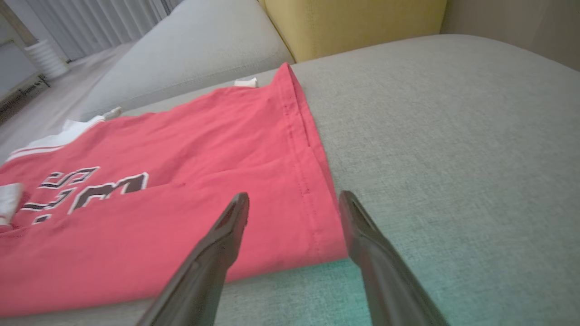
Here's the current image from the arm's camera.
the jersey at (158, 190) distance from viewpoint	17.3 cm.
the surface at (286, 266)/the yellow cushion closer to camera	The surface at (286, 266).
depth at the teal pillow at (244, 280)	Teal pillow not found.
